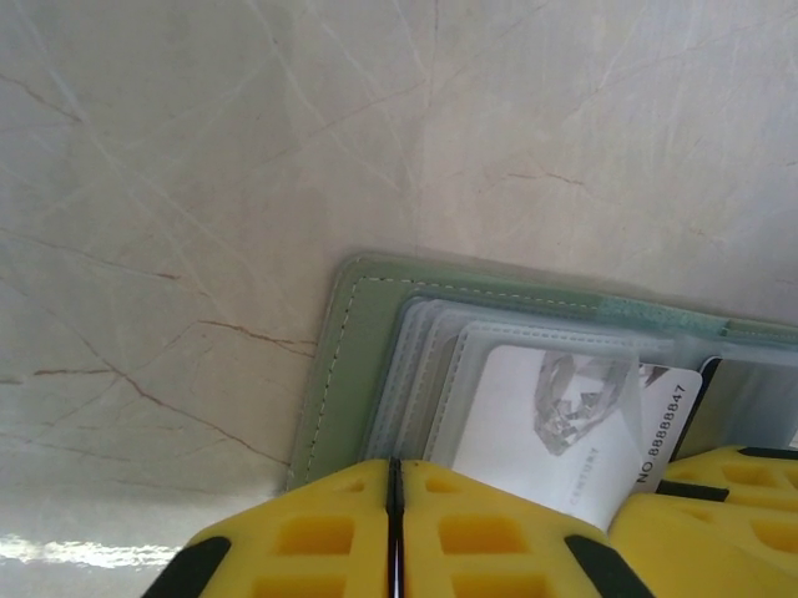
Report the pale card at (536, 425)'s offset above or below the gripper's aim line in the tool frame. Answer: up 0.6 centimetres
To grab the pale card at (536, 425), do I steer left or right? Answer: right
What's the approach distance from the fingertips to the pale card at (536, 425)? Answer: 1.0 centimetres
